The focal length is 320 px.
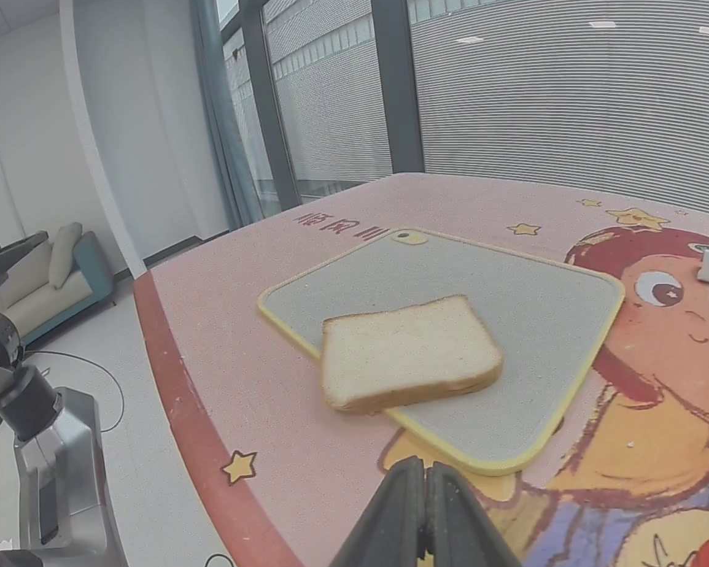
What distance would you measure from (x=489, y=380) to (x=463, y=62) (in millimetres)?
1495

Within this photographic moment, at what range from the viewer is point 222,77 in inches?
99.70

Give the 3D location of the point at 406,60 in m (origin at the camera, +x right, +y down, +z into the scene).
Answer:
(0.204, -1.085, 1.360)

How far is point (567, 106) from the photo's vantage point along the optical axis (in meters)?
0.928

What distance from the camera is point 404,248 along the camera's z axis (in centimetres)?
33.2

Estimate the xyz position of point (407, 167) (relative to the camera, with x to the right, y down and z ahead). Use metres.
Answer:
(0.257, -0.595, 1.573)

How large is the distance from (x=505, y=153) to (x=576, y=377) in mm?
1351

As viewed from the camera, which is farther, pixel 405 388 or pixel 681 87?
pixel 681 87

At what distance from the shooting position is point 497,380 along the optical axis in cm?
15.2

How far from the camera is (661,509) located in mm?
69

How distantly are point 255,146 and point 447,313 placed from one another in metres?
3.074

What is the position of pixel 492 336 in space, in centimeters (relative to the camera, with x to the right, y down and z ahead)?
(8.5, 3.3, 18.4)

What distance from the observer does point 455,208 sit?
1.411 feet

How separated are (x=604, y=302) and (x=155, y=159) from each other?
346.1 cm

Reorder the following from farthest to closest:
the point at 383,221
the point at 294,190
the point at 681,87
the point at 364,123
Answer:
the point at 294,190 → the point at 364,123 → the point at 681,87 → the point at 383,221

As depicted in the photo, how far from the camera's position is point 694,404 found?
0.318 feet

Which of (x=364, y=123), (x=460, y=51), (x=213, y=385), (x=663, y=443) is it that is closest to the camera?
(x=663, y=443)

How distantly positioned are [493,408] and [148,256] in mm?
3495

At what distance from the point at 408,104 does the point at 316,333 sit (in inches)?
61.14

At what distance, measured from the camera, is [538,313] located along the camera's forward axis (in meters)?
0.192

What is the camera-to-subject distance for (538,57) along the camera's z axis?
0.928 m

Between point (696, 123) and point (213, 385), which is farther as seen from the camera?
point (696, 123)

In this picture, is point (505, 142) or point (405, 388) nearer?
point (405, 388)
